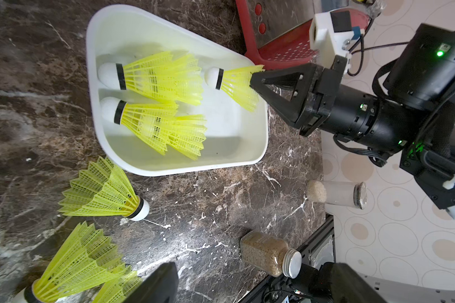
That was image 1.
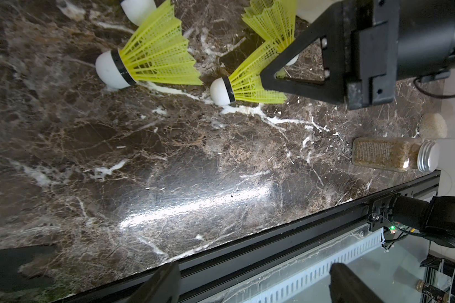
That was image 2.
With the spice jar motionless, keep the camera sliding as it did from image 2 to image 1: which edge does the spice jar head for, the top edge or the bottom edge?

the bottom edge

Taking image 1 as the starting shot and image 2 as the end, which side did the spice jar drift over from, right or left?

left

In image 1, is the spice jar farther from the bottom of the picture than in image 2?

no

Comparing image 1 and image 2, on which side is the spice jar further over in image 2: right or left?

right

